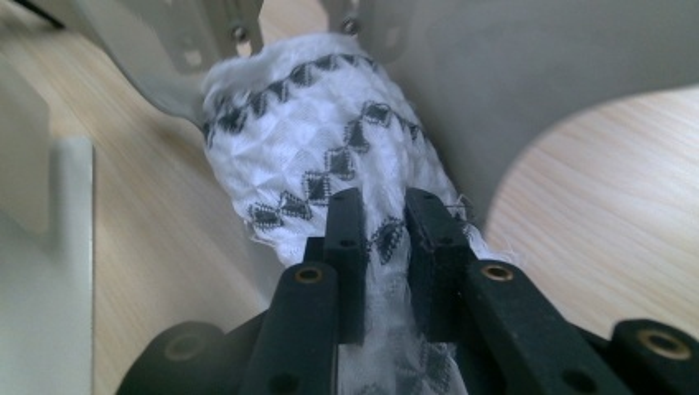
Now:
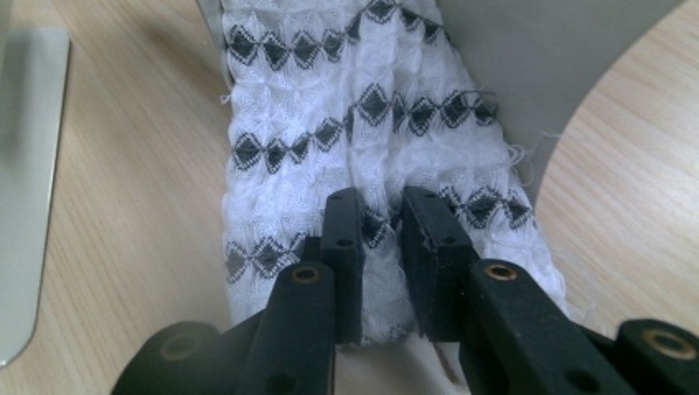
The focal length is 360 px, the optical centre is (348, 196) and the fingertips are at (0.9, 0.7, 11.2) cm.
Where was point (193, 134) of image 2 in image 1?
[204, 218]
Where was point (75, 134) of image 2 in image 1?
[105, 229]
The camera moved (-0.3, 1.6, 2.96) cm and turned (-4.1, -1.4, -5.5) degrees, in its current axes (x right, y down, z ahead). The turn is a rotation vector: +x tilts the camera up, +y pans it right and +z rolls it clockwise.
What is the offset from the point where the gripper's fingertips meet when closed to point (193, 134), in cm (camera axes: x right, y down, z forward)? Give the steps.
Same point in image 1: (204, 218)
Lens distortion: small
Corrected for the turn = (204, 218) rotated by (4.1, 1.4, 5.5) degrees = (214, 179)
Disparity in y = 179 − 134 = 45 px
Pixels from centre = 179 − 196 = -17 px
Depth = (focal length × move down − pixels from centre × move ahead) ÷ disparity = (360 × 1.6 − (-17) × 2.96) ÷ 45 = (576 − (-50.32)) ÷ 45 = 626.32 ÷ 45 = 13.9 cm
Right of the camera = (x − centre x) × depth ÷ focal length = (193 − 348) × 13.9 ÷ 360 = -6.0 cm
Down from the camera = (y − centre y) × depth ÷ focal length = (134 − 196) × 13.9 ÷ 360 = -2.4 cm
Offset = (right, down, depth) − fingertips = (-6.0, -2.4, 13.9) − (0.9, 0.7, 11.2) = (-6.9, -3.1, 2.7) cm
Would closing now pinch that exact spot? no
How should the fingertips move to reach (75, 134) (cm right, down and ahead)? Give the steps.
Same point in image 1: (105, 229)
Lens distortion: small
Corrected for the turn = (105, 229) rotated by (4.1, 1.4, 5.5) degrees = (117, 180)
Disparity in y = 180 − 134 = 46 px
Pixels from centre = 180 − 196 = -16 px
Depth = (focal length × move down − pixels from centre × move ahead) ÷ disparity = (360 × 1.6 − (-16) × 2.96) ÷ 46 = (576 − (-47.36)) ÷ 46 = 623.36 ÷ 46 = 13.6 cm
Right of the camera ≈ -10.5 cm
Down from the camera ≈ -2.4 cm
Offset = (right, down, depth) − fingertips = (-10.5, -2.4, 13.6) − (0.9, 0.7, 11.2) = (-11.4, -3.1, 2.4) cm
Would closing now pinch that exact spot? no
